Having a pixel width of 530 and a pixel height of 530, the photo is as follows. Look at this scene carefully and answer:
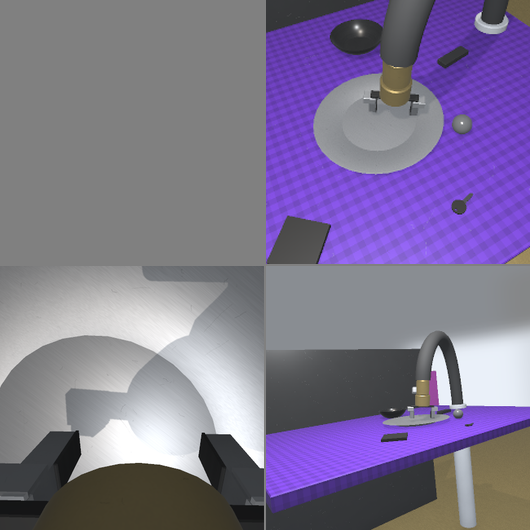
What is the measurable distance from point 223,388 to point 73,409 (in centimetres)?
9.0

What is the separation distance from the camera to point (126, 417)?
11.6 centimetres

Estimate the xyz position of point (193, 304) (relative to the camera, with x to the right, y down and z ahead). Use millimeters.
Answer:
(30, -45, 88)

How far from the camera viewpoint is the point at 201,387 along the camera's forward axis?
0.341ft

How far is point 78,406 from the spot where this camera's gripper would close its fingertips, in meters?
0.045

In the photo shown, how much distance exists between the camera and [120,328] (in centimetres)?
10.2

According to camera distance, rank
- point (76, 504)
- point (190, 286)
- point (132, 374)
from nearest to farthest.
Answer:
point (76, 504)
point (190, 286)
point (132, 374)

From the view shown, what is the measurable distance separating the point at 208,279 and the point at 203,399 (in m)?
0.059

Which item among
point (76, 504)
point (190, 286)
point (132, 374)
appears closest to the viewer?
point (76, 504)

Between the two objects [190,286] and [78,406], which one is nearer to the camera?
[190,286]

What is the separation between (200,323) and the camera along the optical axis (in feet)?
0.298

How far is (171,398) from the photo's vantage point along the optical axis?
4.28 inches

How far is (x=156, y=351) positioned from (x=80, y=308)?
0.152ft

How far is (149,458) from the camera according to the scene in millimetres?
121

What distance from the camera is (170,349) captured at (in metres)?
0.100

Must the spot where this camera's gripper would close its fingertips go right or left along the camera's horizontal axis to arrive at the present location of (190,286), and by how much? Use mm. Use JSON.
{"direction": "right", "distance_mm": 23}

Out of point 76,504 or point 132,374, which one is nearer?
point 76,504

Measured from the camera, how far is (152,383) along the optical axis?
0.108m

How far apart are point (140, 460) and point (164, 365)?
2.49 inches

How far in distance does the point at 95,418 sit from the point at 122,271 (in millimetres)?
82

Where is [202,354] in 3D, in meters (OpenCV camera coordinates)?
(0.037, -0.023, 0.096)

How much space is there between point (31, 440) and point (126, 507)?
118mm

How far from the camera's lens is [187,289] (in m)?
0.087

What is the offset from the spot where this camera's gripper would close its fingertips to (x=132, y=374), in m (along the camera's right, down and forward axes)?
(-0.004, -0.040, 0.001)

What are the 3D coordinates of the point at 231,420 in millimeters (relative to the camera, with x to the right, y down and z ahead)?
(57, 13, 104)
